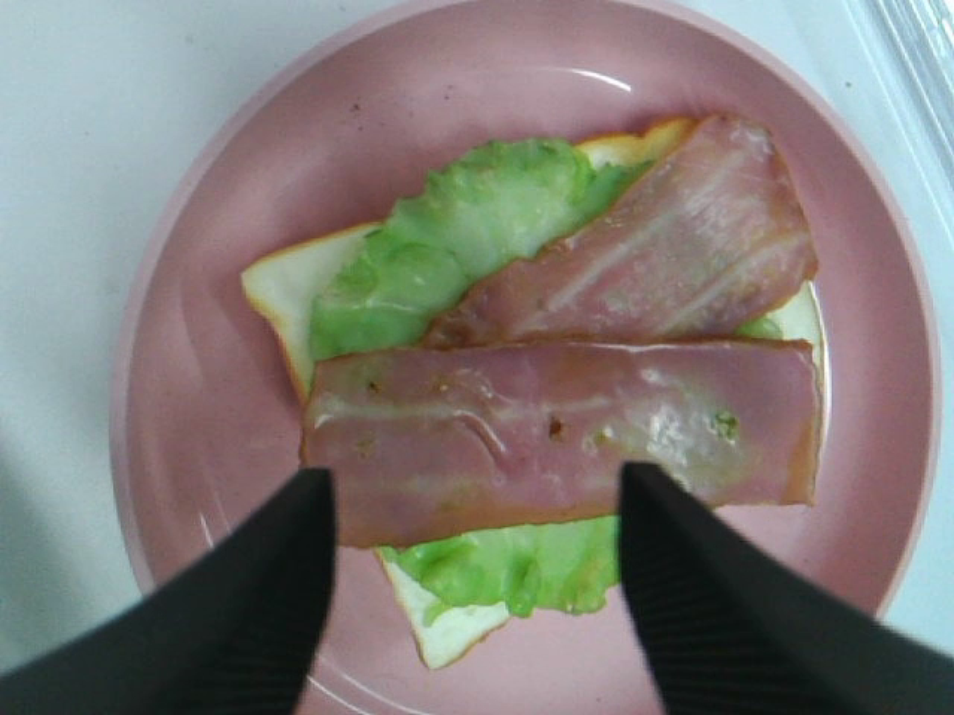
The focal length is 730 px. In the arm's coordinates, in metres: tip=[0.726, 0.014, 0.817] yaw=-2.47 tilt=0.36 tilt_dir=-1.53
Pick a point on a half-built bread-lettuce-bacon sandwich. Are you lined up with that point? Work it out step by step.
Half-built bread-lettuce-bacon sandwich: pixel (558, 316)
Going straight down, the gripper lands at: (425, 451)
Gap right in the image ≈ 0.031 m
Gap up in the image ≈ 0.030 m
Image right, in the arm's axes = (cos(yaw), sin(yaw)) = (cos(-2.47), sin(-2.47)) = (-0.783, -0.622)
Image up, in the arm's axes = (-sin(yaw), cos(yaw)) = (0.622, -0.783)
Move = gap right × image right + gap up × image up = 0.031 × (-0.783, -0.622) + 0.030 × (0.622, -0.783) = (-0.006, -0.043) m
Target = tip + move = (0.726, 0.014) + (-0.006, -0.043) = (0.720, -0.029) m
Length of the move = √((-0.006)² + (-0.043)²) = 0.043 m
Lined up (within 0.02 m)? 0.043 ≥ 0.02, so no
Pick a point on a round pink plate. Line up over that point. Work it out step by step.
Round pink plate: pixel (428, 81)
Going straight down, the gripper lands at: (425, 451)
Gap right in the image ≈ 0.005 m
Gap up in the image ≈ 0.088 m
Image right, in the arm's axes = (cos(yaw), sin(yaw)) = (cos(-2.47), sin(-2.47)) = (-0.783, -0.622)
Image up, in the arm's axes = (-sin(yaw), cos(yaw)) = (0.622, -0.783)
Move = gap right × image right + gap up × image up = 0.005 × (-0.783, -0.622) + 0.088 × (0.622, -0.783) = (0.051, -0.072) m
Target = tip + move = (0.726, 0.014) + (0.051, -0.072) = (0.777, -0.058) m
Length of the move = √(0.051² + (-0.072)²) = 0.088 m
Lined up already (within 0.02 m)? 0.088 ≥ 0.02, so no
